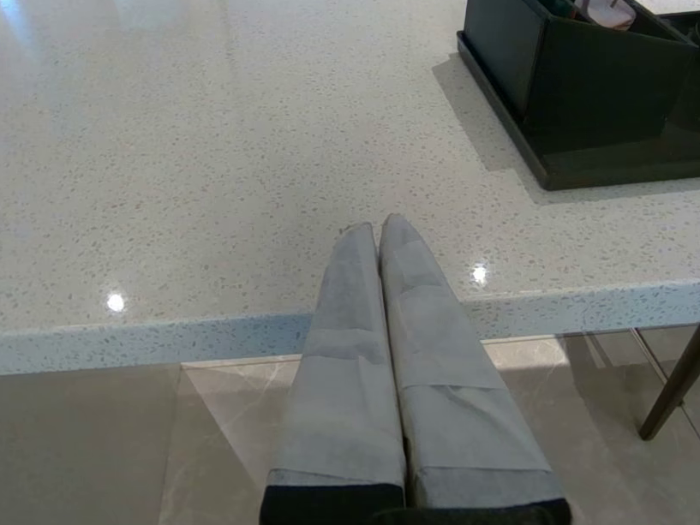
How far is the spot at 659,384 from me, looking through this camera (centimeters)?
121.2 cm
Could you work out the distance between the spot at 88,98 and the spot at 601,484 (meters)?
1.097 m
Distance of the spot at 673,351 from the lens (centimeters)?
126.2 cm
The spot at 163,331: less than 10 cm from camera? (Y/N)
N
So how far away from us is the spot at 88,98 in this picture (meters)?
0.392 m
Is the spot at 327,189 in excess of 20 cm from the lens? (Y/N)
Y
